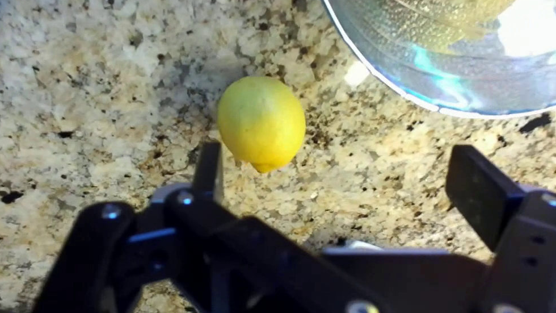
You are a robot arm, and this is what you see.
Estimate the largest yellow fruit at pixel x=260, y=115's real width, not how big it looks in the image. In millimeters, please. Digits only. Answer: 62
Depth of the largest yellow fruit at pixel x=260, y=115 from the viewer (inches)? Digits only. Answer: 10.3
